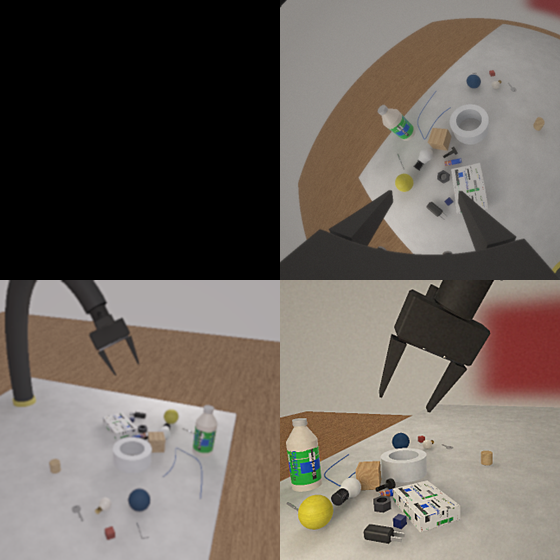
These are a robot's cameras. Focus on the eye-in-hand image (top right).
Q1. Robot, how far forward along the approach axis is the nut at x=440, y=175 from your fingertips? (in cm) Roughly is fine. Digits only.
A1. 21

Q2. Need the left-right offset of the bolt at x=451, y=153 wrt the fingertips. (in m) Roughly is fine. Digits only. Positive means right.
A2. 0.06

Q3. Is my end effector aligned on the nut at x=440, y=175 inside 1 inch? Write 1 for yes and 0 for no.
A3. 0

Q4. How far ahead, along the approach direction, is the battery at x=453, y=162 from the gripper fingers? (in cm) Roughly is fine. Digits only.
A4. 21

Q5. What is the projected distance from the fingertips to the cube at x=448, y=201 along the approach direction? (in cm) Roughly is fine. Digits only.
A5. 16

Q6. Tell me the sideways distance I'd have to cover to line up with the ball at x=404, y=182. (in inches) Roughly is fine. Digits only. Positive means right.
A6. -3

